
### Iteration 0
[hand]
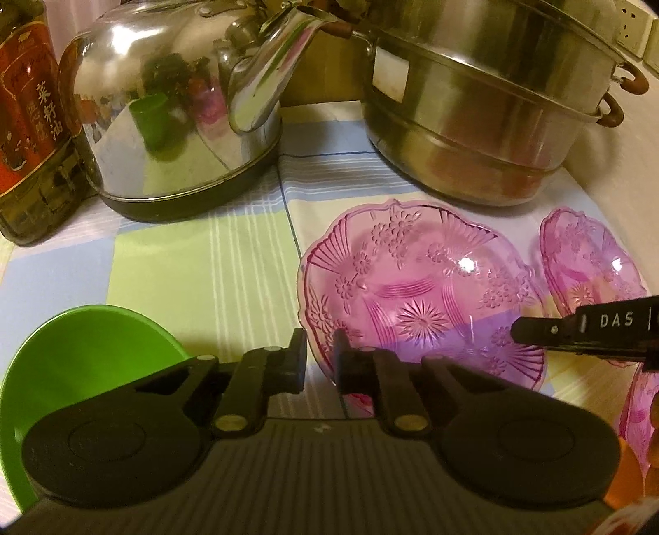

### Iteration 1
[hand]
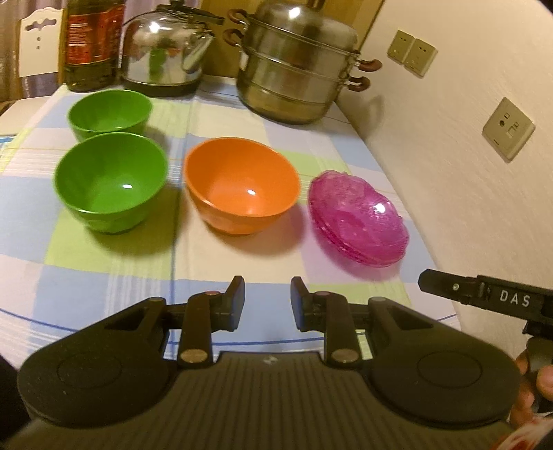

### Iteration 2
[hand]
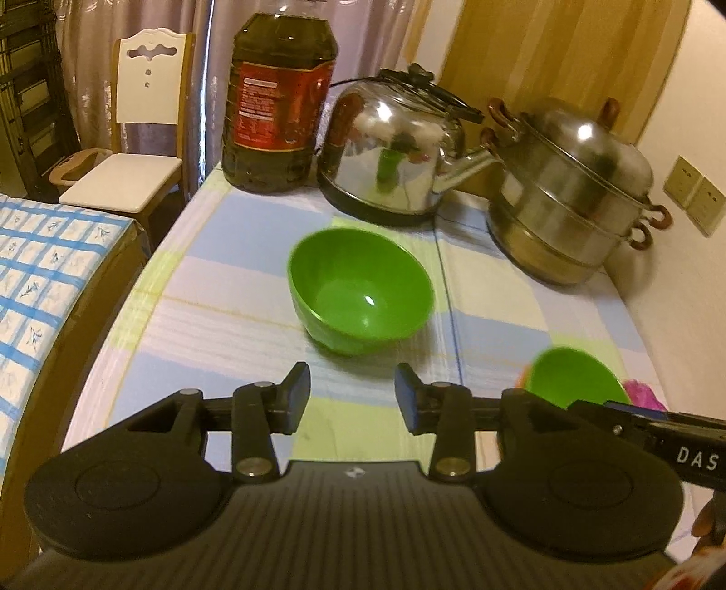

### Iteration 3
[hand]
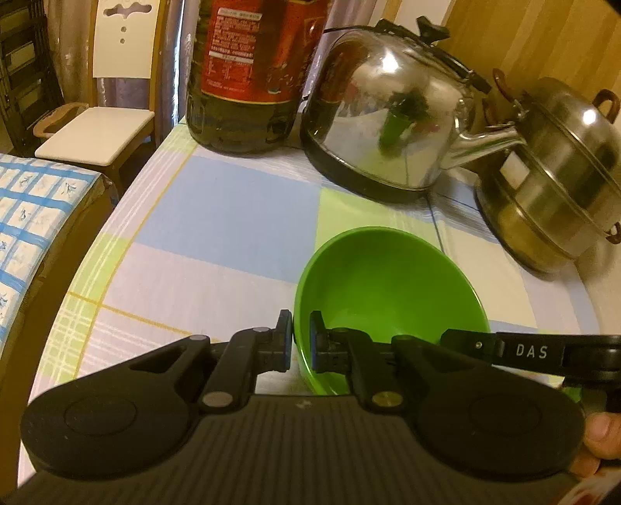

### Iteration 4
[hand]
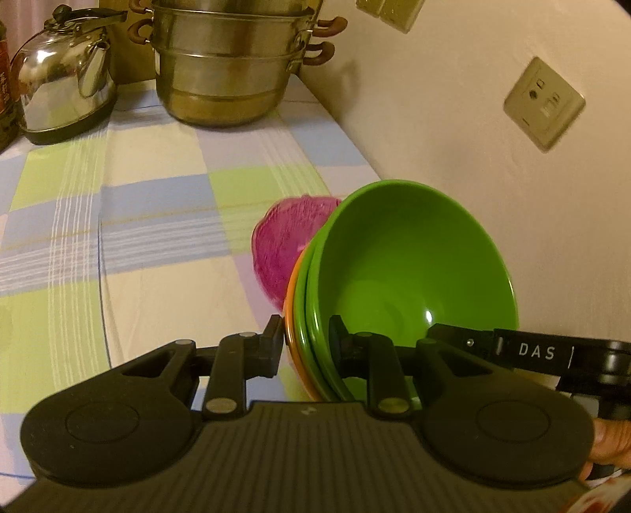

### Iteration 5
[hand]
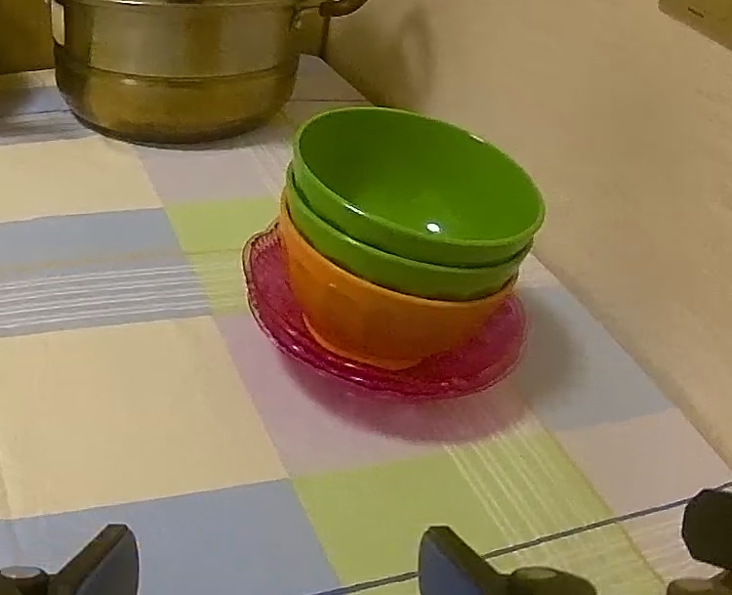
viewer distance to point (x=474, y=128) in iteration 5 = 707 mm
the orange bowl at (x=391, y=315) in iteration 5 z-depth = 392 mm
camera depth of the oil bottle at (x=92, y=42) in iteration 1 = 378 mm
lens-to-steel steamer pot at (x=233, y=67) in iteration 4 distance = 380 mm
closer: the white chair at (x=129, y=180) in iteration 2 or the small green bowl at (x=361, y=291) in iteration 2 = The small green bowl
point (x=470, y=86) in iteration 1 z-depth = 340 mm
